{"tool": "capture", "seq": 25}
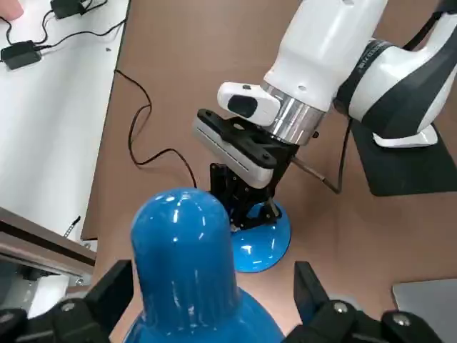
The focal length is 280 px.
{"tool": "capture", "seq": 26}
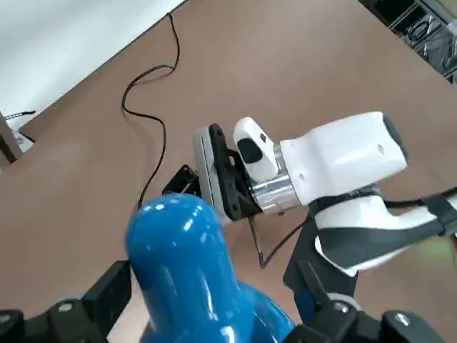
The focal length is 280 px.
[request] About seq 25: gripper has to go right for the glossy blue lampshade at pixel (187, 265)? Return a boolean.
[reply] False
